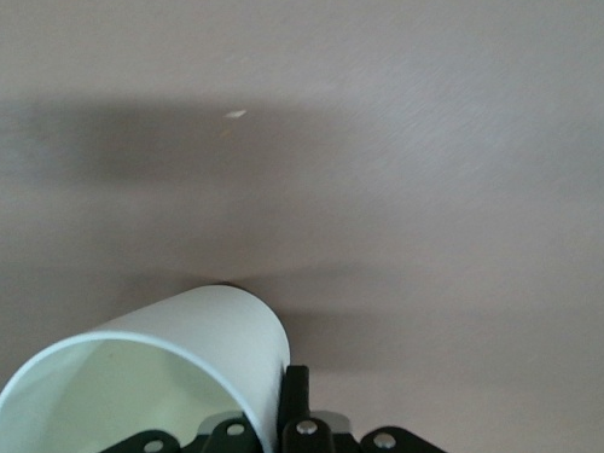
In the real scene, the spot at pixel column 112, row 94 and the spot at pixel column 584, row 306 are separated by 21.0 centimetres, point to point.
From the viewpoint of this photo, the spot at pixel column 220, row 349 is 12.0 centimetres away.
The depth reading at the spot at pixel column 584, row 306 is 19.5 centimetres.
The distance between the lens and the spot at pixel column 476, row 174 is 18.4 centimetres.
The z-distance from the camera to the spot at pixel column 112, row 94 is 17.8 centimetres.
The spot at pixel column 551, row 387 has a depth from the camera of 20.1 centimetres.
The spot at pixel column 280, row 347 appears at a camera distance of 17.2 centimetres.
